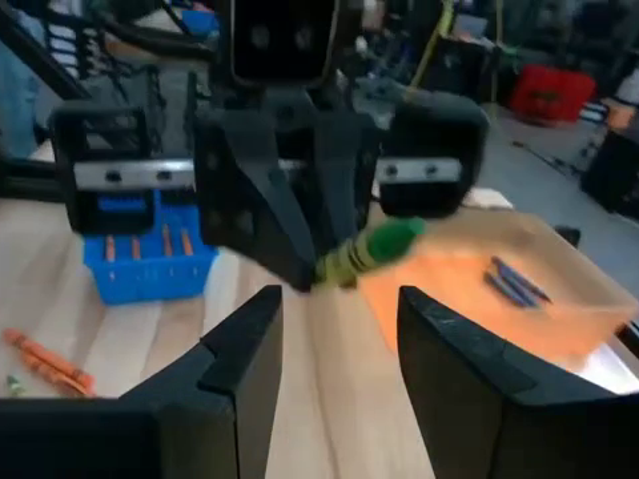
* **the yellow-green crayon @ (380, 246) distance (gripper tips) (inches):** 0.7
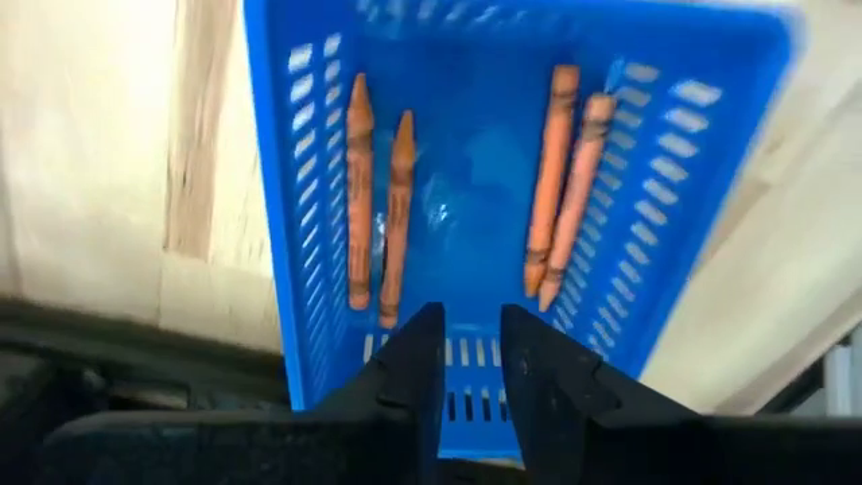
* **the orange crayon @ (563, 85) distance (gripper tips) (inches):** 3.3
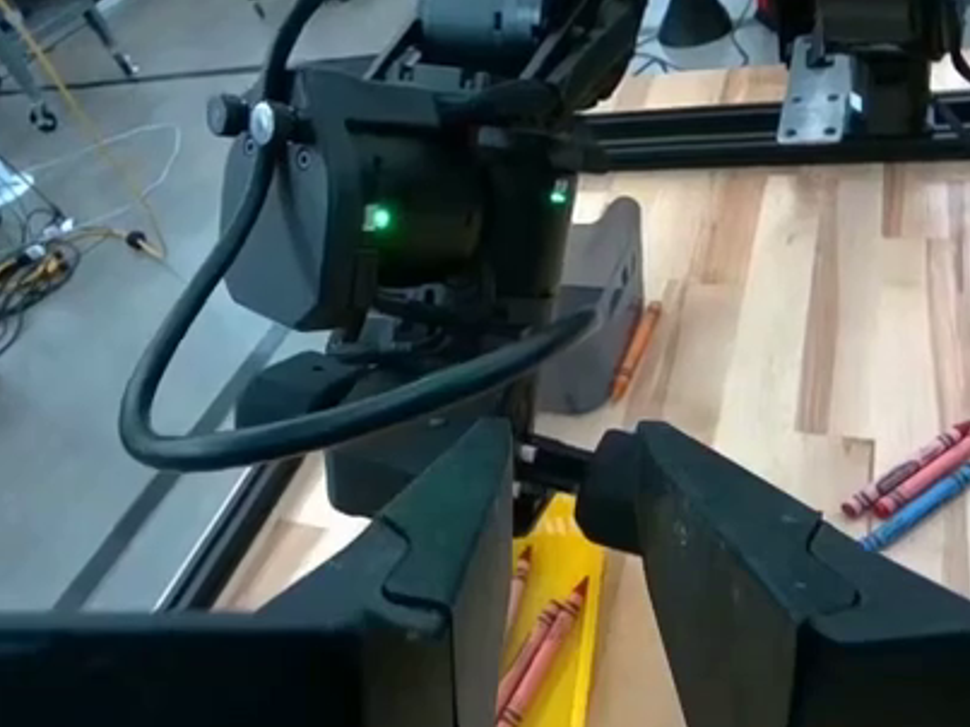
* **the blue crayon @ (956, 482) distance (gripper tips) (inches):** 14.6
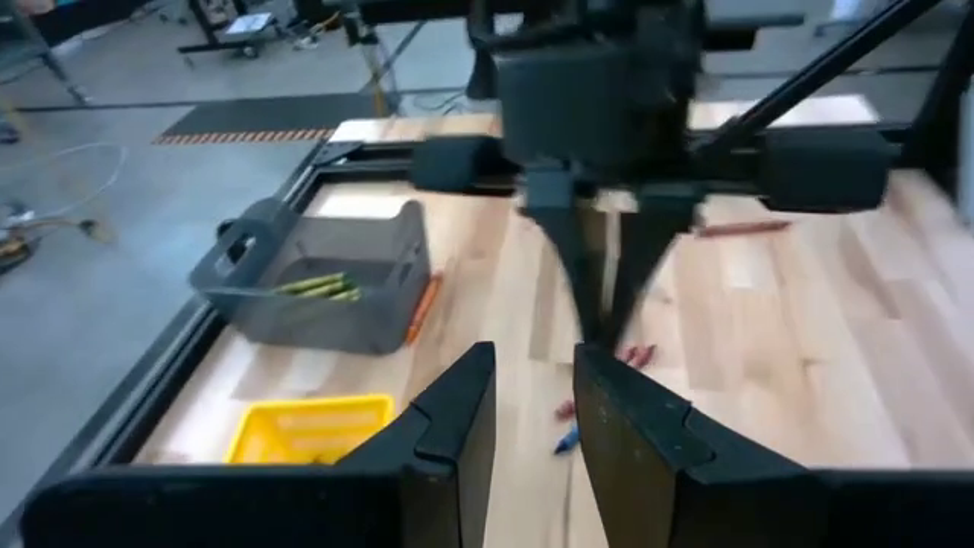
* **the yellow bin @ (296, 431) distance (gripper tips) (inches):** 12.6
